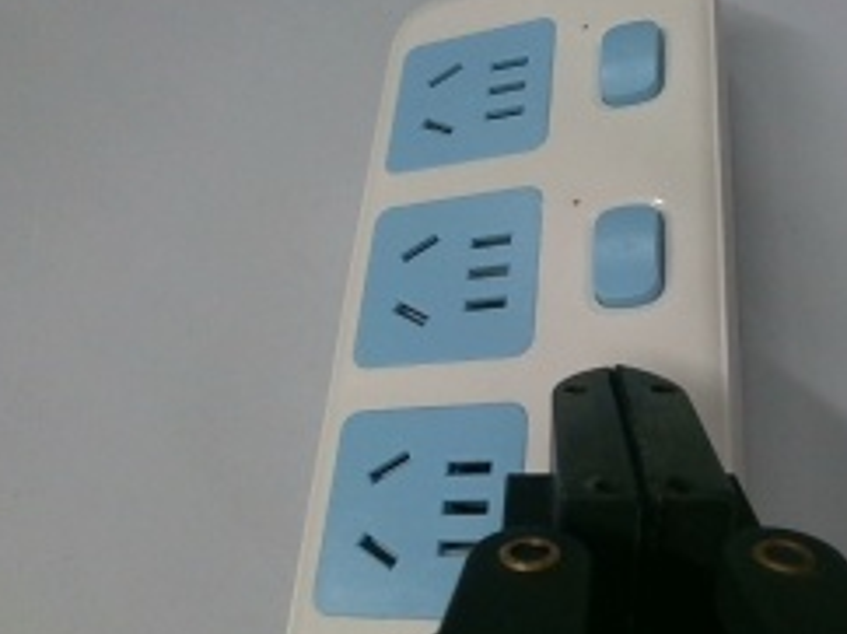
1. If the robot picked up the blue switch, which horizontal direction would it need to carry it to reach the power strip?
Left
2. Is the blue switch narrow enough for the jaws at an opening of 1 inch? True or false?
True
